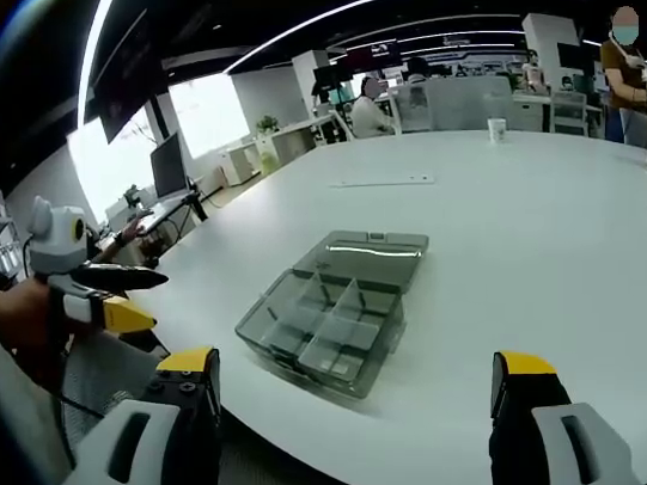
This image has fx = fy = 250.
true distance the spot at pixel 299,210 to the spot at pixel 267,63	6.5m.
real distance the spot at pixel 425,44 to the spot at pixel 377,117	4.5m.
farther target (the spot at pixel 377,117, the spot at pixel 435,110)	The spot at pixel 377,117.
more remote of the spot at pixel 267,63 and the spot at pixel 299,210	The spot at pixel 267,63.
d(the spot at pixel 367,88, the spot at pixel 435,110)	1.5m.
